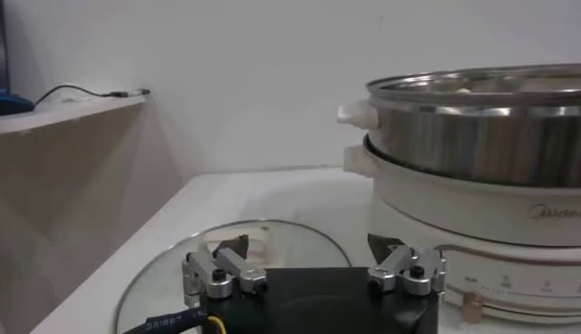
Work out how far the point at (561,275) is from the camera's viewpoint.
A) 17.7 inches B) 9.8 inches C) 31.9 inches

B

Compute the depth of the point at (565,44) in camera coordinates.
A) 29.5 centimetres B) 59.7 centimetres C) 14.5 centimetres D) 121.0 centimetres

B

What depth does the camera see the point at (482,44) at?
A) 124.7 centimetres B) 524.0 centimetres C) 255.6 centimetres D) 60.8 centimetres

D

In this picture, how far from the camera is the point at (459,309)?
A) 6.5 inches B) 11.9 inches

B

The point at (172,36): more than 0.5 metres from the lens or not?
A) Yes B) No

A

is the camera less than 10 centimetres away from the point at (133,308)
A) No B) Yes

A

